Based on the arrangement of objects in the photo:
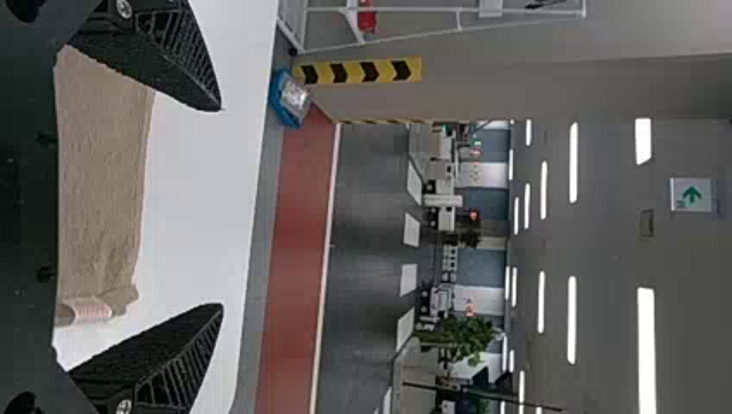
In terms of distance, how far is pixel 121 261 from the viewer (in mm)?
314

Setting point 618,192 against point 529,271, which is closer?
point 618,192

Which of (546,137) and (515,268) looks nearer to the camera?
(546,137)

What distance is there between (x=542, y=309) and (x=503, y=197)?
22.755ft

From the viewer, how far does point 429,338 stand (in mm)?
8312

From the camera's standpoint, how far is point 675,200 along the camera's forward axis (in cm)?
248.6

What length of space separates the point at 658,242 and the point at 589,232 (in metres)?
1.983

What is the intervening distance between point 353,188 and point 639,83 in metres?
2.457

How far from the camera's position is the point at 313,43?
2243 millimetres

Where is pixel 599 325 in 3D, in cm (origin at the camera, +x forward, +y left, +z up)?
(453.8, -278.7, -146.4)

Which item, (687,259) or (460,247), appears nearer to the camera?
(687,259)

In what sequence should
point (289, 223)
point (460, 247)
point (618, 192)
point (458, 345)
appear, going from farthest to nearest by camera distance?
point (460, 247) → point (458, 345) → point (618, 192) → point (289, 223)

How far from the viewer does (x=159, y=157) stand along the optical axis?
0.368m

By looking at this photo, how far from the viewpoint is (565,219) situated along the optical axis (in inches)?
253.05

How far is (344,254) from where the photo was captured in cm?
357.3

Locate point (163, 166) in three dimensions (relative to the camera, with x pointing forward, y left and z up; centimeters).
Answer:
(37.1, 20.7, 3.9)

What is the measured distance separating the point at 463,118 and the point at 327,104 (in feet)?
3.233

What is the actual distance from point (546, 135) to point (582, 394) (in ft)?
18.550

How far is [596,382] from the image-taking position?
14.853ft

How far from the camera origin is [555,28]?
6.286ft

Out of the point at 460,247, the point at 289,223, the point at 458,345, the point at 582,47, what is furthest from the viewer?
the point at 460,247

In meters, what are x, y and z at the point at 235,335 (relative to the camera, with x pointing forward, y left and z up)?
(0.494, 0.180, -0.172)

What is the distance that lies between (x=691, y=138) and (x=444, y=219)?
7.712m
